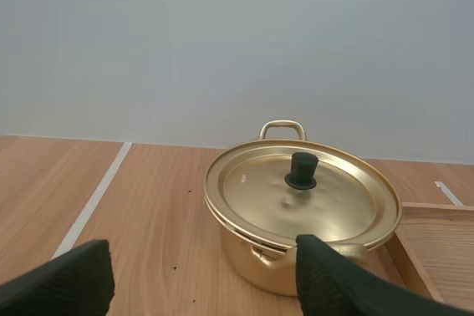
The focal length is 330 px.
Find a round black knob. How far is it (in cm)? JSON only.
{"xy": [299, 178], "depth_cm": 27.7}
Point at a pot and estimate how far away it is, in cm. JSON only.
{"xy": [273, 191], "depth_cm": 27.7}
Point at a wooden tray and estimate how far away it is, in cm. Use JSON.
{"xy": [442, 253], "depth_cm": 32.3}
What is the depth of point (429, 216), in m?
0.37
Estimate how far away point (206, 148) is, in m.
0.50
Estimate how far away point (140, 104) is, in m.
0.46
